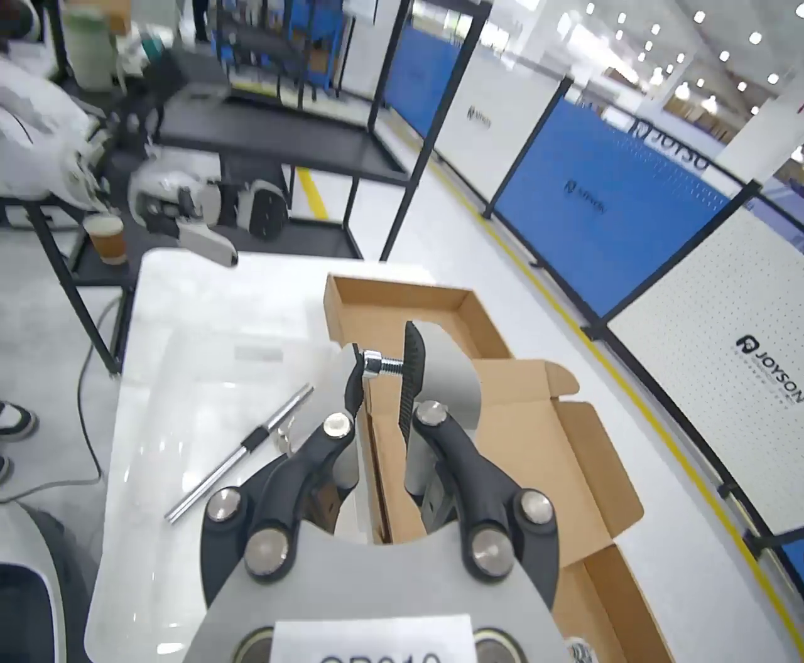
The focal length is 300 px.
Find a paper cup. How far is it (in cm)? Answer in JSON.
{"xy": [107, 240], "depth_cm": 61.1}
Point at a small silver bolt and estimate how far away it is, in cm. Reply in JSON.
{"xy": [377, 363], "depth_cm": 11.9}
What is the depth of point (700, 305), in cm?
147.1
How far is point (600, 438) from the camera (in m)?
0.407
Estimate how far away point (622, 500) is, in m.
0.370
